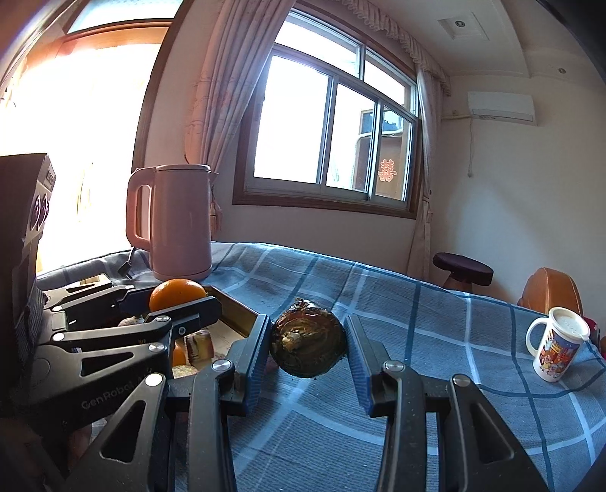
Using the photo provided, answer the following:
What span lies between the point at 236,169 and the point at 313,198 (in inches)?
20.54

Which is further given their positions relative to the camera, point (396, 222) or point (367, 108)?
point (396, 222)

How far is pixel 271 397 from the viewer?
19.4 centimetres

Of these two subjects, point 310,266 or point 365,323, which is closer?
point 365,323

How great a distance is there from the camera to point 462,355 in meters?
0.264

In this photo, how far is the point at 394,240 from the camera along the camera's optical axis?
81.01 inches

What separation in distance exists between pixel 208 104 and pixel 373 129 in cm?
135.5

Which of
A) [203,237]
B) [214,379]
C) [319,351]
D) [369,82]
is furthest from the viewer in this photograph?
[369,82]

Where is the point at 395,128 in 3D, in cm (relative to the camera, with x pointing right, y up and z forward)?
(86.2, 126.7, 183.6)

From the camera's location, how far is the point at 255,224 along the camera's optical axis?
49.55 inches

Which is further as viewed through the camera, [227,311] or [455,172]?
[455,172]

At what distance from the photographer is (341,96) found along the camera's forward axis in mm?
1398

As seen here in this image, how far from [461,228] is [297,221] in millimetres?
1777

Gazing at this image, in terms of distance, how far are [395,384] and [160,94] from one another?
1301 millimetres

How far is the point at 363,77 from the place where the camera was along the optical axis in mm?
1389

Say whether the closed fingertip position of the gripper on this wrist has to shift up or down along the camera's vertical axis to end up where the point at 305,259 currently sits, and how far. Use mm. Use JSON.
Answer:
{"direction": "up", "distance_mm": 39}

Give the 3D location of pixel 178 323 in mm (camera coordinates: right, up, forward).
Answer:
(-70, -35, 112)

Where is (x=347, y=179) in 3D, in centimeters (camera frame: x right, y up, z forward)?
(32.5, 62.2, 169.2)

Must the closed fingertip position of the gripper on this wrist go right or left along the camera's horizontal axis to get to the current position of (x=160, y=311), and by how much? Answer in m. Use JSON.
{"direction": "left", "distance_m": 0.082}

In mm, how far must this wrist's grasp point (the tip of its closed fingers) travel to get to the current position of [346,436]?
123

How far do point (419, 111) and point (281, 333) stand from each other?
8.533 feet

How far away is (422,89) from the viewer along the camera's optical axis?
5.211 ft

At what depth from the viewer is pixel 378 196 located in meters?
1.887

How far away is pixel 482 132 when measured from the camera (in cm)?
160.4

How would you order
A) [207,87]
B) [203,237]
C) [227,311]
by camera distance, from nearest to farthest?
[227,311] → [203,237] → [207,87]

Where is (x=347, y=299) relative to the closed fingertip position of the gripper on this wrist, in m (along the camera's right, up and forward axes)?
(0.069, -0.029, 0.255)

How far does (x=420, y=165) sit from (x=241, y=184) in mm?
1821
